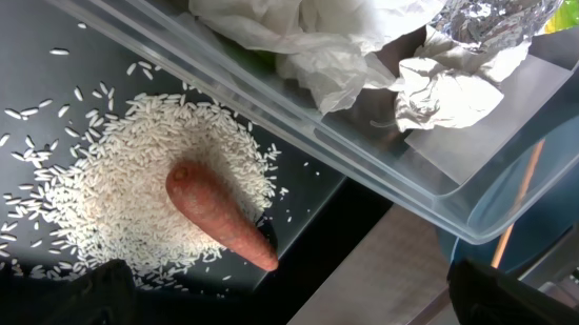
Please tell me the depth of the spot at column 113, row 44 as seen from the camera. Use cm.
15.3 cm
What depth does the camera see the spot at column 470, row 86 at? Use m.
0.194 m
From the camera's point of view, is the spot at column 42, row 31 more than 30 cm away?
No
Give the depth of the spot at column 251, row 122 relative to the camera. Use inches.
8.0 in
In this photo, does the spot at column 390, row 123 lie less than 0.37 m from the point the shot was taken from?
Yes
